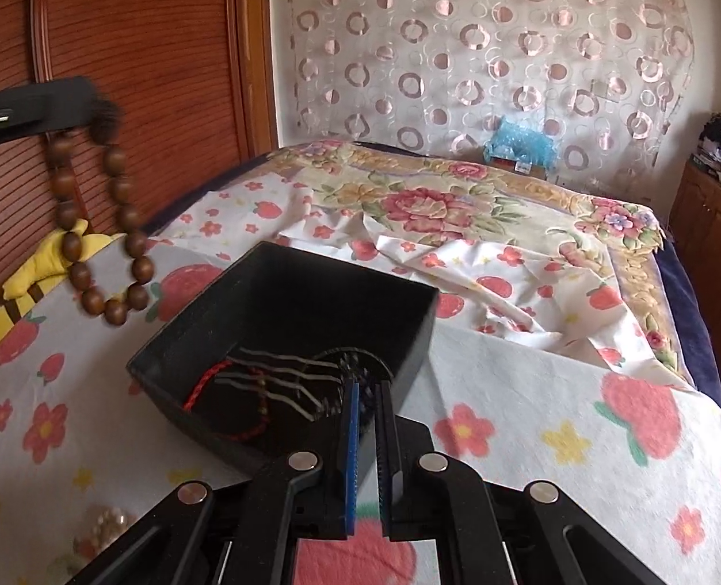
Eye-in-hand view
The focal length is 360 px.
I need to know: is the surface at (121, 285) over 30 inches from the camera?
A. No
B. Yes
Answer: A
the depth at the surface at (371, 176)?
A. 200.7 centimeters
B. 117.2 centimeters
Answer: B
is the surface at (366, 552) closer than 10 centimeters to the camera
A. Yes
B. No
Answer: B
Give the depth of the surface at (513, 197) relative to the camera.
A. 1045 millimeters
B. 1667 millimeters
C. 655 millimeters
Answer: A
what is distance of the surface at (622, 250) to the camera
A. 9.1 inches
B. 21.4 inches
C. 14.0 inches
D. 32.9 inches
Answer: D
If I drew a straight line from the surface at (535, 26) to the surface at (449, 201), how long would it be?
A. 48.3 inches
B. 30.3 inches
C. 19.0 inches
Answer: A
